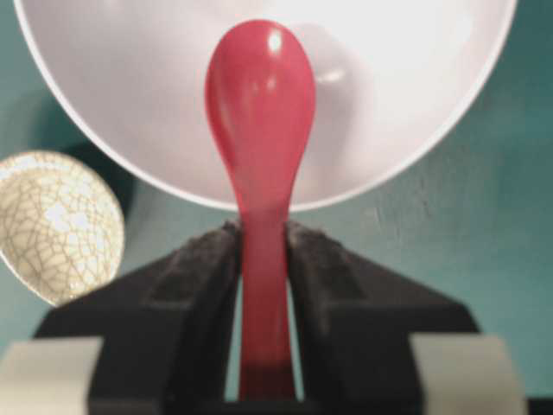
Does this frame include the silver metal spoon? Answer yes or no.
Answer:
no
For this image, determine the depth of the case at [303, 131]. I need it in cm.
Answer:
not in this picture
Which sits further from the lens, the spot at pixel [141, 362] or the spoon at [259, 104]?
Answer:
spoon at [259, 104]
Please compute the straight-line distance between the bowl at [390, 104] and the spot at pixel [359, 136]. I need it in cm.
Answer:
1.7
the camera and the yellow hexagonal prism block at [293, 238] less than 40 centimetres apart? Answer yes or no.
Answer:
no yellow hexagonal prism block in this image
